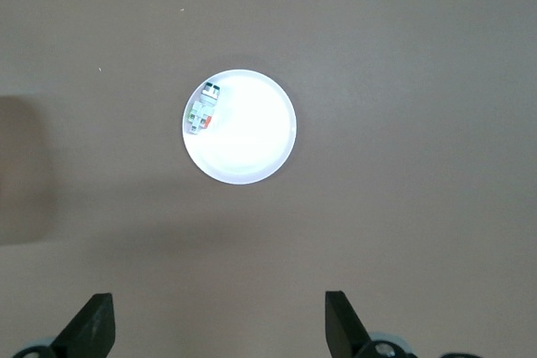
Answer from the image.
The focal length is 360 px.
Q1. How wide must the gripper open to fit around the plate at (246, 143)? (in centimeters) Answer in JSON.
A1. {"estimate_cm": 19}

